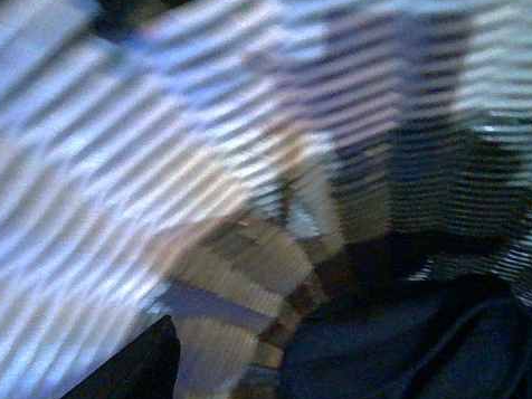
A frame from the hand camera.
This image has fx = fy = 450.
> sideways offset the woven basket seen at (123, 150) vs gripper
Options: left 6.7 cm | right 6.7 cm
left 6.7 cm
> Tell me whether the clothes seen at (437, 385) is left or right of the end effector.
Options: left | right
right
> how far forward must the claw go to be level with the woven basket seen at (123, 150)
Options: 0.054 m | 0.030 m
0.054 m
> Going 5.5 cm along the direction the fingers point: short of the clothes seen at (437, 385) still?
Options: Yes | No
Yes
